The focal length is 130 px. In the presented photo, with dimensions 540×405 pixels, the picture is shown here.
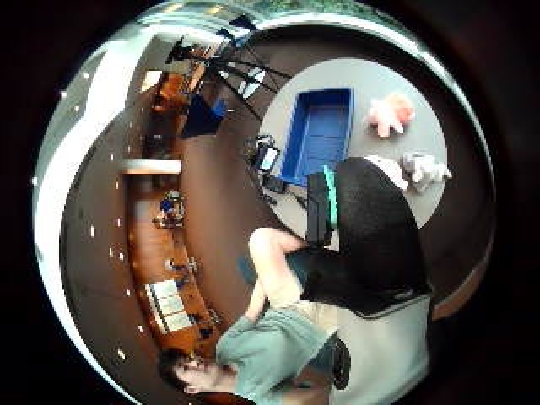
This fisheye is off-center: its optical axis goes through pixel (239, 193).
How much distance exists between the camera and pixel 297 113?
18.22 inches

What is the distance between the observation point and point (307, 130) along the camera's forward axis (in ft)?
1.652

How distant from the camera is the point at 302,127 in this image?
0.498m

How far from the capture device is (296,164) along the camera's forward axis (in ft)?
1.769

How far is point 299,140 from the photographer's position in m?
0.510

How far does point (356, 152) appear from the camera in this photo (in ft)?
1.134

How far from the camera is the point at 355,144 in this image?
348mm

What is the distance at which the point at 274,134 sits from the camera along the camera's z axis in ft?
2.157

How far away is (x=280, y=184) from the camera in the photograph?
60.4cm
